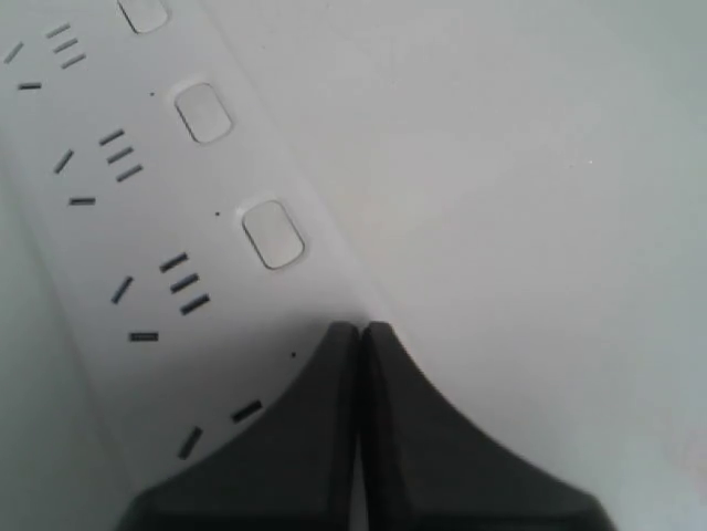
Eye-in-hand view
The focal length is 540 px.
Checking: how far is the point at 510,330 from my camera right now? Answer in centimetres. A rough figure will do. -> about 14 cm
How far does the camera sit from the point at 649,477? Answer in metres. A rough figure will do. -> about 0.13 m
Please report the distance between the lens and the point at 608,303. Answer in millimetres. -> about 141 mm
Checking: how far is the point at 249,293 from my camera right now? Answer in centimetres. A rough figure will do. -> about 14 cm
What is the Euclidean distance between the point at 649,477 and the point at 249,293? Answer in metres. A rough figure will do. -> about 0.11 m
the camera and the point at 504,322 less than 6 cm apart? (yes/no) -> no
